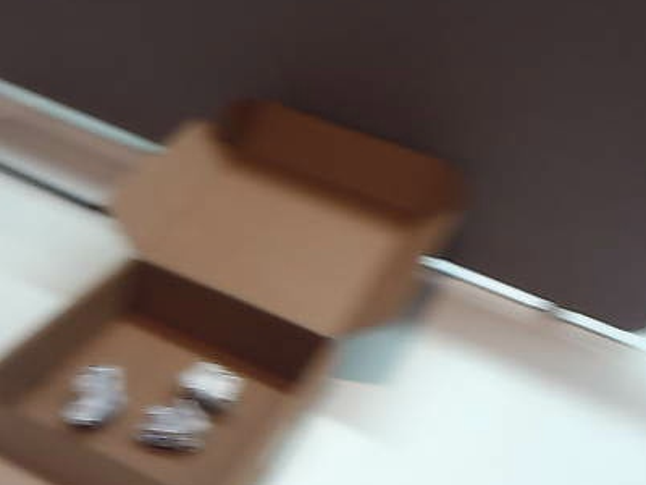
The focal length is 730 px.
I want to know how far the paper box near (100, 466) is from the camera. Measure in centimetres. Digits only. 47.4
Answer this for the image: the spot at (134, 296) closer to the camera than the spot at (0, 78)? yes
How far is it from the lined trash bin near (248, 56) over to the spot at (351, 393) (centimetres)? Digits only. not in view
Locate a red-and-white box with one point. not in frame
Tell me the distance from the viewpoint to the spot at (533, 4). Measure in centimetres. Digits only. 62.6
